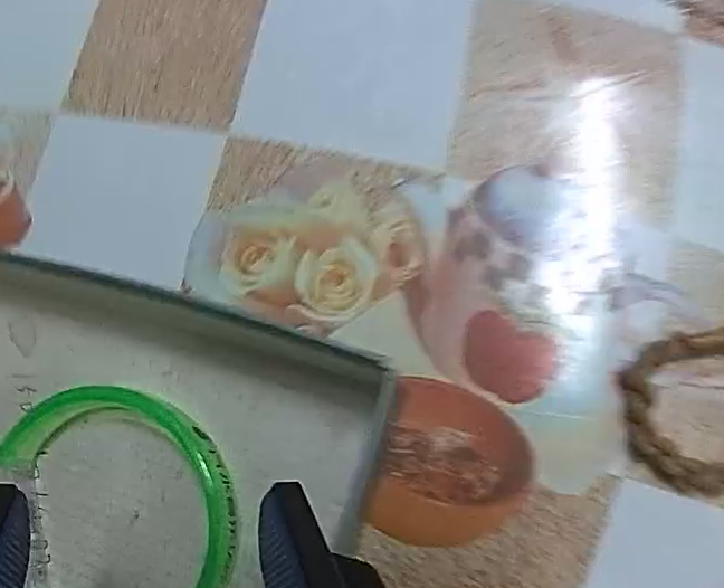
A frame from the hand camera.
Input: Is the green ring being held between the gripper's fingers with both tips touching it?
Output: No, they aren't both touching it.
Input: does pixel 230,207 exceed 15 centimeters in distance from the camera
(yes/no)
Output: Yes.
Input: The checked tablecloth at 383,39 and pixel 545,342: which is further from the camera?
Output: The checked tablecloth at 383,39.
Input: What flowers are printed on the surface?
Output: Pale cream-yellow roses are printed on it.
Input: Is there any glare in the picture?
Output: Yes, a bright white reflection shines off the printed surface toward the upper right.
